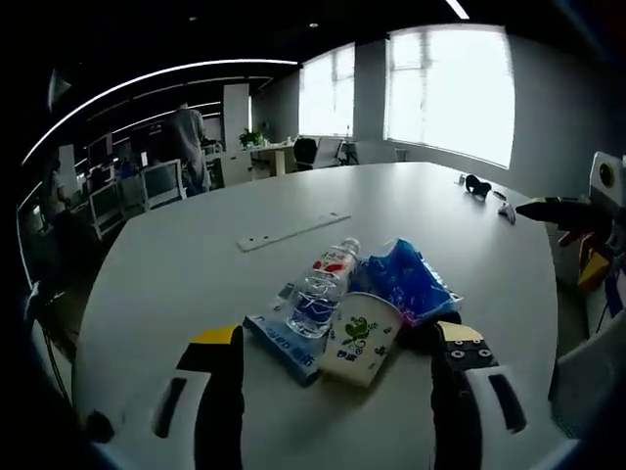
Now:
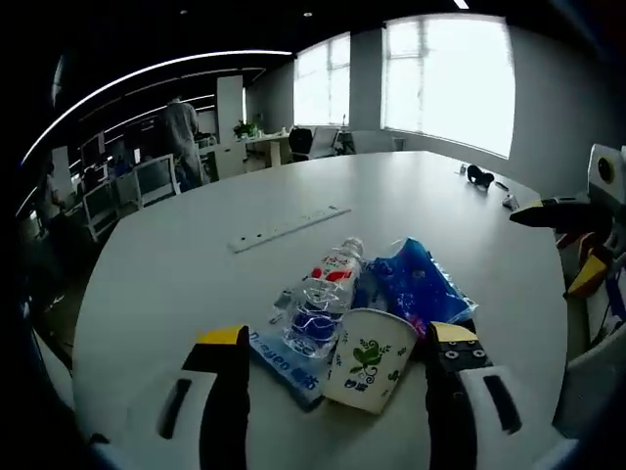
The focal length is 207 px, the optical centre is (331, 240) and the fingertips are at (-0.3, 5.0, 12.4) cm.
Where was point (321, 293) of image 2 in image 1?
[320, 280]
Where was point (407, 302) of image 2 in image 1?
[398, 295]
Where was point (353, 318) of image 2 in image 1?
[346, 301]
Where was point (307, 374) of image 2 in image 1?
[305, 353]
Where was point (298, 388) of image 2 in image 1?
[297, 364]
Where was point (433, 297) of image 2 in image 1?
[422, 291]
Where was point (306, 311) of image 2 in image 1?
[307, 297]
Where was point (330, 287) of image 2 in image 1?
[329, 277]
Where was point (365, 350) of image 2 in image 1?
[355, 325]
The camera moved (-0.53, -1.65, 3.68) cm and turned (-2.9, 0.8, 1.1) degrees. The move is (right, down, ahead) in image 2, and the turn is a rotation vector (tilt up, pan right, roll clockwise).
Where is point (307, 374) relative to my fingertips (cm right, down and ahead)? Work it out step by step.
In image 1: (305, 353)
Lens distortion: too large to triangulate
Depth ≈ 17.3 cm
Right of the camera ≈ -2.3 cm
Down from the camera ≈ 13.2 cm
Offset = (right, down, depth) − fingertips = (-2.3, 13.2, 17.3) − (-0.3, 5.0, 12.4) = (-2.0, 8.2, 4.9) cm
Between the fingers? no
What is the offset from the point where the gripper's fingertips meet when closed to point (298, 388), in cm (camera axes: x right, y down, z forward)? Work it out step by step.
In image 1: (297, 364)
Lens distortion: too large to triangulate
Depth ≈ 15.2 cm
Right of the camera ≈ -3.0 cm
Down from the camera ≈ 13.4 cm
Offset = (right, down, depth) − fingertips = (-3.0, 13.4, 15.2) − (-0.3, 5.0, 12.4) = (-2.7, 8.4, 2.8) cm
Between the fingers? no
